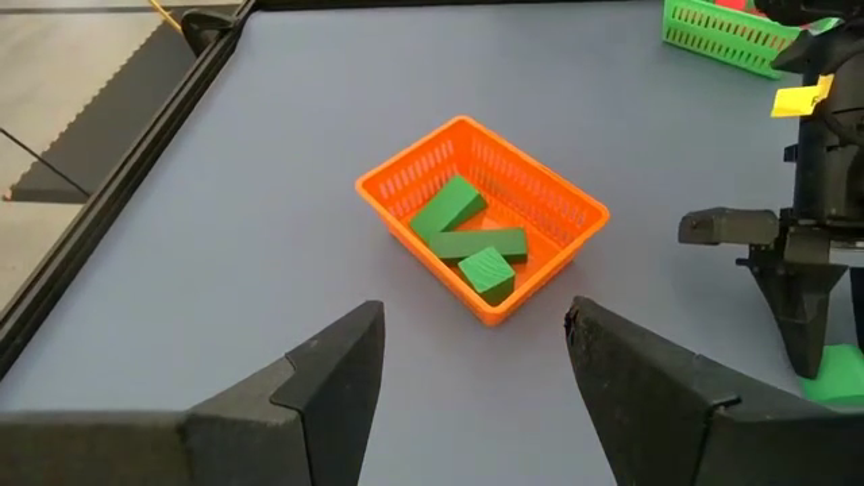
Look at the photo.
**Question:** How far should the end effector advance along its axis to be level with the orange tray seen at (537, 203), in cm? Digits only.
**Answer:** 23.2

**Question:** Current distance from fingertips to the block seen at (456, 203), in cm? Digits only.
**Answer:** 25.3

**Question:** Does the orange tray lie left or right of the jaws?
**Answer:** right

